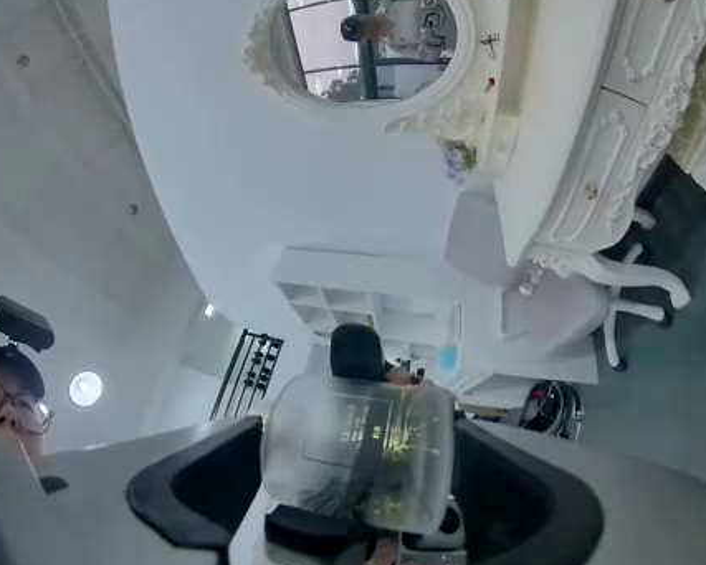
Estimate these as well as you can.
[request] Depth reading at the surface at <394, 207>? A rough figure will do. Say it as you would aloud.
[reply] One hundred sixteen centimetres.
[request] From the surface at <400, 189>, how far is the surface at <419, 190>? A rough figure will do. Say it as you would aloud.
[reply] Eight centimetres.
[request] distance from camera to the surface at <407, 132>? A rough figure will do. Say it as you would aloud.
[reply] Eighty centimetres.
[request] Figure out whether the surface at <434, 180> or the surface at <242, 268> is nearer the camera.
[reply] The surface at <434, 180>.
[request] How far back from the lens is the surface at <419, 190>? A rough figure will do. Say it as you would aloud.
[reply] One hundred four centimetres.
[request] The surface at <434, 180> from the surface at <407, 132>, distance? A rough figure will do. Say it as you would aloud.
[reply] Twenty-five centimetres.
